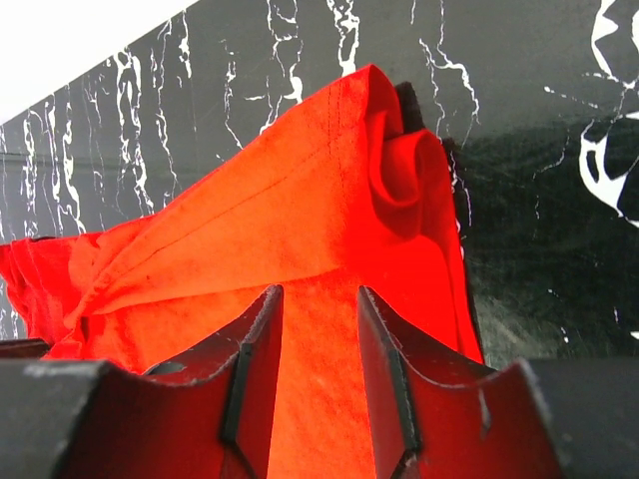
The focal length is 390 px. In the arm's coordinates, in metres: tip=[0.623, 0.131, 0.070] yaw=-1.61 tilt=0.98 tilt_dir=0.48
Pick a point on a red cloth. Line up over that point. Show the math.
Red cloth: at (333, 205)
Spot straight below the gripper: (381, 278)
Gap right in the picture ≈ -0.007 m
Gap up in the picture ≈ 0.035 m
Picture right, in the arm's axes = (cos(yaw), sin(yaw)) = (cos(-1.61), sin(-1.61)) = (-0.039, -0.999)
Picture up, in the arm's axes = (-sin(yaw), cos(yaw)) = (0.999, -0.039)
Move = gap right * picture right + gap up * picture up = -0.007 * (-0.039, -0.999) + 0.035 * (0.999, -0.039) = (0.035, 0.006) m
New position = tip + move = (0.623, 0.131) + (0.035, 0.006) = (0.658, 0.137) m
Length of the move = sqrt(0.035^2 + 0.006^2) = 0.036 m
Lined up before moving (within 0.02 m)? 0.036 >= 0.02, so no
